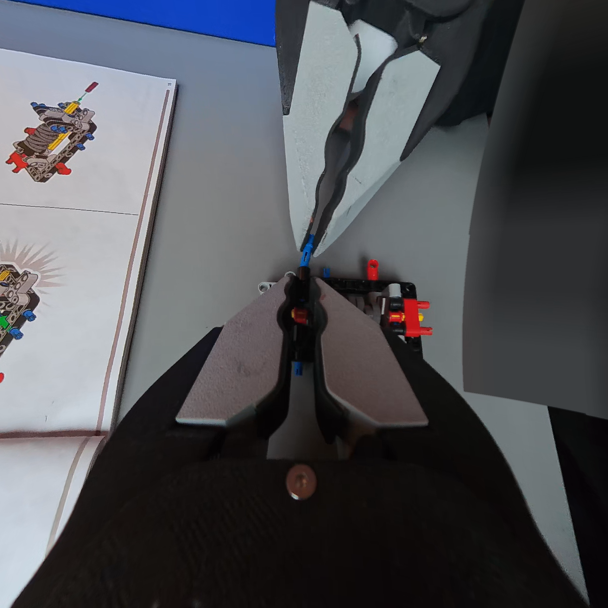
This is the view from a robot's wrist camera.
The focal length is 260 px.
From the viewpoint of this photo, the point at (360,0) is 4 in away.
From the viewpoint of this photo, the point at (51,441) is 5 in away.
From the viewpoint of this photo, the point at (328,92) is 5 in away.
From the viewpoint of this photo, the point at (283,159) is 8 in away.
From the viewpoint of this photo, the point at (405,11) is 4 in away.
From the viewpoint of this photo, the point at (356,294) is 7 in away.
